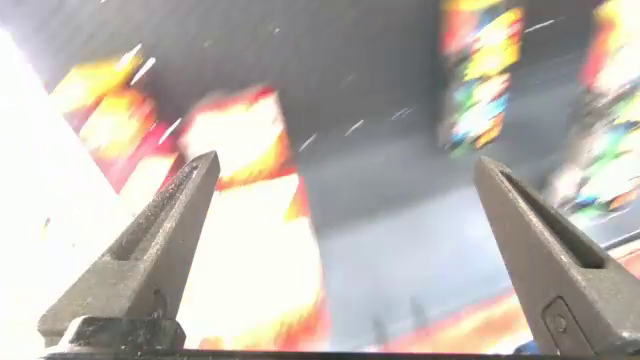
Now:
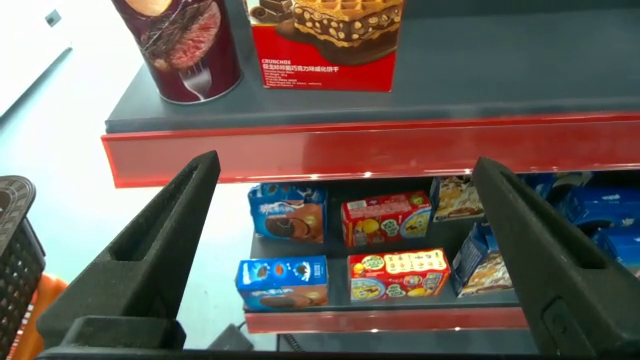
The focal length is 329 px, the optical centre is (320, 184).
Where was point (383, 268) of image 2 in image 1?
out of view
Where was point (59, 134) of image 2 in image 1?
out of view
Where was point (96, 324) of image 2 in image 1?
on the gripper
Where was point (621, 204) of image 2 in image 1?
hidden
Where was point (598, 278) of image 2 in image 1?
on the gripper
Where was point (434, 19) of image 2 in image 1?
[336, 241]
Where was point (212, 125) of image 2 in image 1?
out of view
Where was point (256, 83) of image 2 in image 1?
out of view
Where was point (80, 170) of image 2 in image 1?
out of view
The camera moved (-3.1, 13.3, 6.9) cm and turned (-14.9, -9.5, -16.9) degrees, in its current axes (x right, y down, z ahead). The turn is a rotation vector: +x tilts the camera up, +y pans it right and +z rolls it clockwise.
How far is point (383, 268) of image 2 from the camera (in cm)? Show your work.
In image 1: out of view, so can't triangulate
Depth by eye ≈ 46.4 cm
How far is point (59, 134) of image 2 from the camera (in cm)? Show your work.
In image 1: out of view, so can't triangulate
Depth by eye ≈ 166.1 cm
